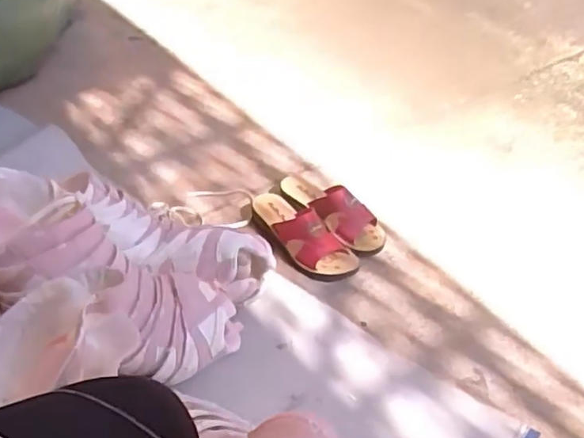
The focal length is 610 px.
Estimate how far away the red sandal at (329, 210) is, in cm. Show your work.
Edge pixels: (287, 175), (381, 250)
Real size: about 21.4 cm
Size in the image = sqrt((381 - 287)^2 + (250 - 175)^2) = 120 px
Distance = focal length * real size / size in the image = 610 * 21.4 / 120 = 108.8 cm
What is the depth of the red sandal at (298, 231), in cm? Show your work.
Edge pixels: (260, 193), (342, 279)
Real size: about 20.0 cm
Size in the image = sqrt((342 - 260)^2 + (279 - 193)^2) = 119 px
Distance = focal length * real size / size in the image = 610 * 20.0 / 119 = 102.5 cm
